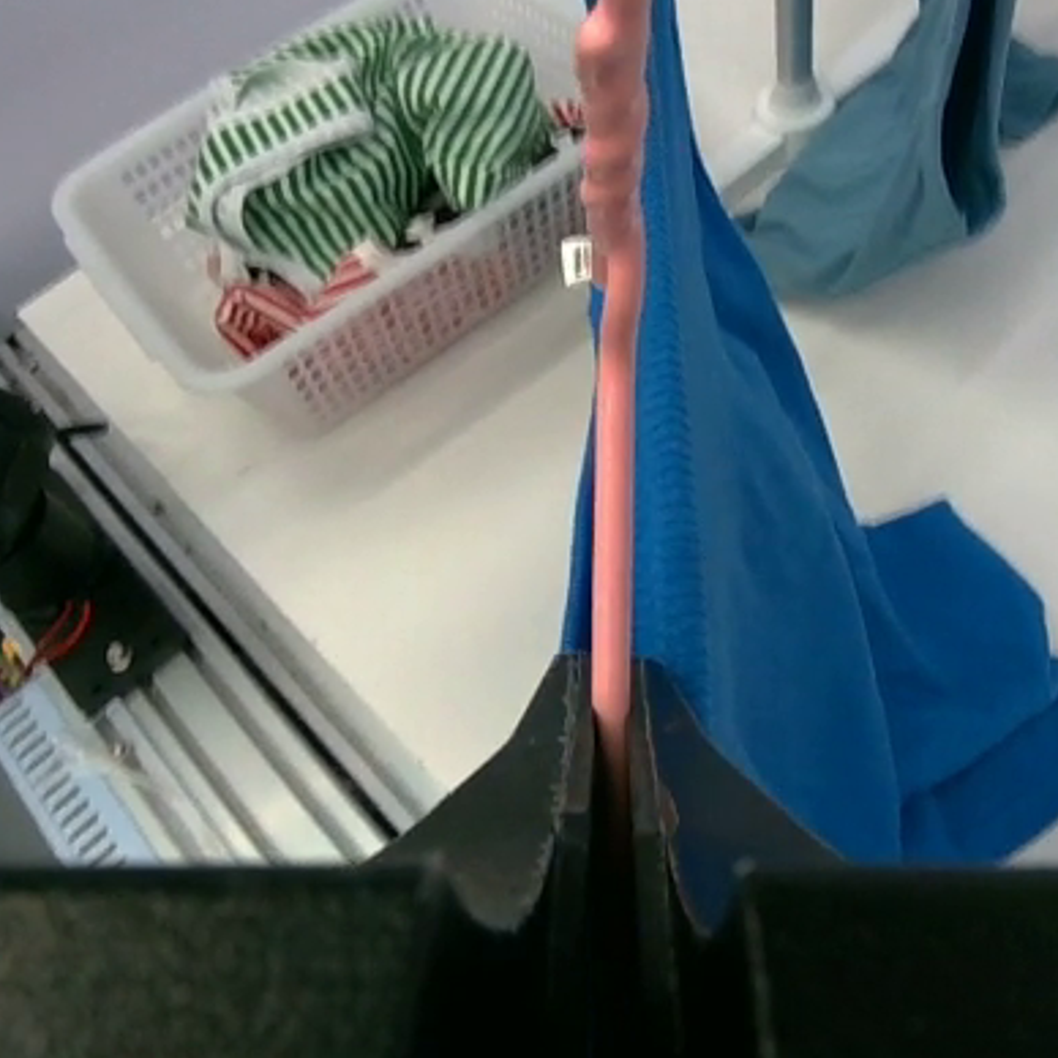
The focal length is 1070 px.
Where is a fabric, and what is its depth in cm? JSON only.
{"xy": [895, 181], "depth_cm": 51.2}
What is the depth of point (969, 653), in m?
0.486
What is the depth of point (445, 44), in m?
0.626
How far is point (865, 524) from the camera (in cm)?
56.2
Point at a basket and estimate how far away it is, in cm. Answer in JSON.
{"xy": [118, 203], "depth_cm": 70.6}
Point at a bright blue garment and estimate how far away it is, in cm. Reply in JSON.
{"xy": [901, 674], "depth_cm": 48.3}
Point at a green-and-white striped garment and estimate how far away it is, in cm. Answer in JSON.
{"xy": [331, 134], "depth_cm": 58.7}
